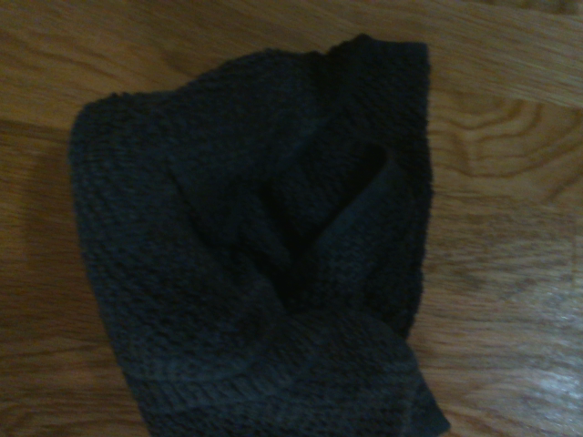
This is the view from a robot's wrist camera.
- Report the depth value at the spot at pixel (x=18, y=71). Roughly is fine.
- I'd estimate 29 cm.
- Depth reading at the spot at pixel (x=556, y=19)? Roughly is fine.
- Somewhere near 29 cm.
- What is the true 3D distance from the spot at pixel (x=556, y=19) to the spot at pixel (x=21, y=134)? Roughly is fine.
- Close to 28 cm.
- What's the distance from my viewpoint to the spot at pixel (x=36, y=45)? Roughly is fine.
- About 29 cm.
- Tell me the distance from the viewpoint to the spot at pixel (x=21, y=134). Roughly is fine.
- Its depth is about 28 cm.
